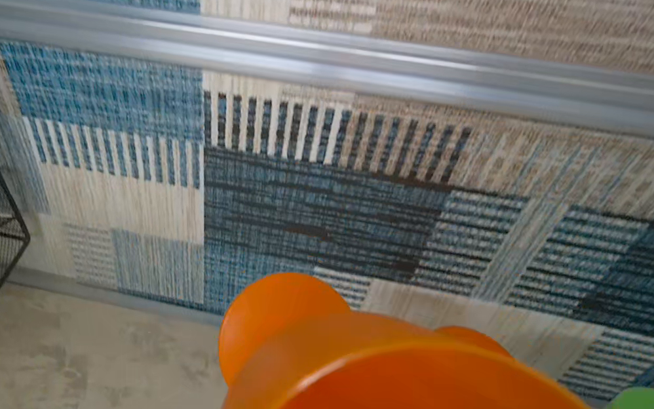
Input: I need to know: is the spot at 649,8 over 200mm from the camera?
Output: Yes.
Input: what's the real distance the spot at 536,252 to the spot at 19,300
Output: About 640mm.
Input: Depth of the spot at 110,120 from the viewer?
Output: About 440mm.
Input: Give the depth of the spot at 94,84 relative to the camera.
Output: About 413mm.
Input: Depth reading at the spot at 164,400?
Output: About 496mm.
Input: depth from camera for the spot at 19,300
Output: About 538mm.
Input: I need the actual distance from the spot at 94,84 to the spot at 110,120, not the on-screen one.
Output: About 40mm.
